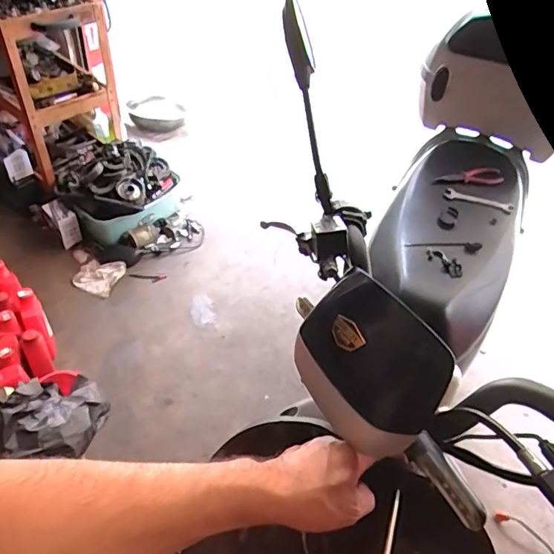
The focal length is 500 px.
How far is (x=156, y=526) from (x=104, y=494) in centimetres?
4.4

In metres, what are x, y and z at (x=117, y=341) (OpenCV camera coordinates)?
(-0.542, 0.221, 1.692)

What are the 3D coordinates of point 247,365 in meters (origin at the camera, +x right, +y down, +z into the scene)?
(-0.103, 0.311, 1.746)

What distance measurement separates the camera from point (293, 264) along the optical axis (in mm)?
2011

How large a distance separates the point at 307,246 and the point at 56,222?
1556 mm

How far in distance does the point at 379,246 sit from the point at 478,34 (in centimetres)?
56.5

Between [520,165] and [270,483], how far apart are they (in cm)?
115.8

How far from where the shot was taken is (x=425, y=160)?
1222 mm

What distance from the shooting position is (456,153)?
48.20 inches

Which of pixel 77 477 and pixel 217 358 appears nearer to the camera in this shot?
pixel 77 477

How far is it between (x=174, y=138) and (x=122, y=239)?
911 mm

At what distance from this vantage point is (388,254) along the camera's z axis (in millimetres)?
1023

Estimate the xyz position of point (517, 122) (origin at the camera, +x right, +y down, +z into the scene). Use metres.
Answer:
(0.616, -0.394, 1.271)

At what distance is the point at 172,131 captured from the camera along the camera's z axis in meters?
2.73

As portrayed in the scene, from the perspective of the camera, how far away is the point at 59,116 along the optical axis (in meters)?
1.84

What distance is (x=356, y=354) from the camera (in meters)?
0.51

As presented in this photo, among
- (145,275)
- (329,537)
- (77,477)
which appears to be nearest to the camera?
(77,477)

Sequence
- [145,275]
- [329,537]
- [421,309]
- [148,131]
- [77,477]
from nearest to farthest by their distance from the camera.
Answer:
[77,477] < [329,537] < [421,309] < [145,275] < [148,131]

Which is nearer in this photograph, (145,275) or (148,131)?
(145,275)

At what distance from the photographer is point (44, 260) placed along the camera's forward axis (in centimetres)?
197.0

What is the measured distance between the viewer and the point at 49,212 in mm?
1935

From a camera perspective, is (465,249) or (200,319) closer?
(465,249)

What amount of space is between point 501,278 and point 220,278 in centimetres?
116.6
